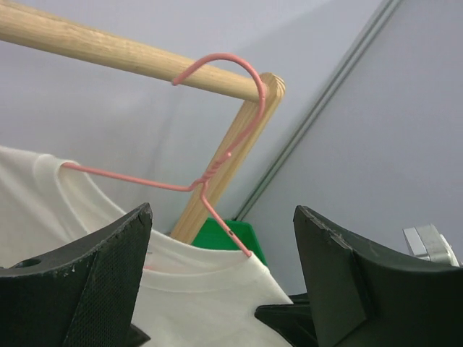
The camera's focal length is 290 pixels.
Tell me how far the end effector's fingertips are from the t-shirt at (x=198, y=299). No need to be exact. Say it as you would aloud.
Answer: one hundred seventy-three millimetres
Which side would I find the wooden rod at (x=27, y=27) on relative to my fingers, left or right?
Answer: left
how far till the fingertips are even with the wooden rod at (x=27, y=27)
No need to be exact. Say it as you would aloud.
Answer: one hundred twenty-six millimetres
